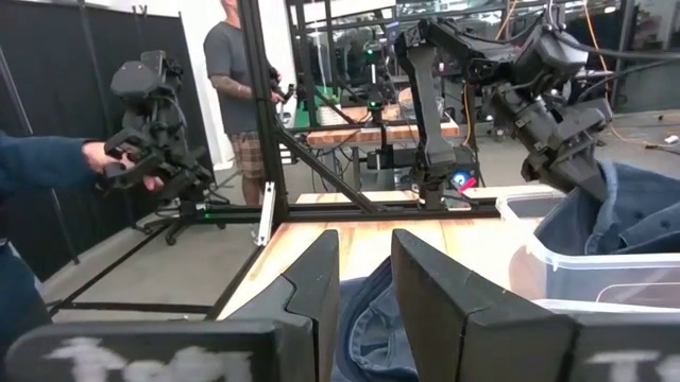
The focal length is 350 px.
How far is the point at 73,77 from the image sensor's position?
2.451 meters

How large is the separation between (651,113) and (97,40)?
6.111 meters

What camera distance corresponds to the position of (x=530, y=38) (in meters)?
0.454

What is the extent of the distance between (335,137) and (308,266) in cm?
184.4

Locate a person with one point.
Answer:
[239,86]

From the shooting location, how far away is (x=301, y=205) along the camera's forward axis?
0.924 m

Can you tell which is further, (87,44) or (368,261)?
(87,44)

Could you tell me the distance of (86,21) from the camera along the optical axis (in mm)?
2556

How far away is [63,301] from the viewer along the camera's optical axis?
2063 millimetres

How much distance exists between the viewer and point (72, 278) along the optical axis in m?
2.296

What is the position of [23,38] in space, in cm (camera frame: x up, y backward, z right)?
(95.3, -214.3, -196.0)

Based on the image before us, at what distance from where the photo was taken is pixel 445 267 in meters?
0.077

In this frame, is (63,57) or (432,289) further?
(63,57)

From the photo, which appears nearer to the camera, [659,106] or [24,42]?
[24,42]

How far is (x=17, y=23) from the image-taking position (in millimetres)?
2120

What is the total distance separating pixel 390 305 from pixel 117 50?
129.19 inches

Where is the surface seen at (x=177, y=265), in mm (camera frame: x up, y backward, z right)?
(-518, -2398, -1114)

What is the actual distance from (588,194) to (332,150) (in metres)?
1.569
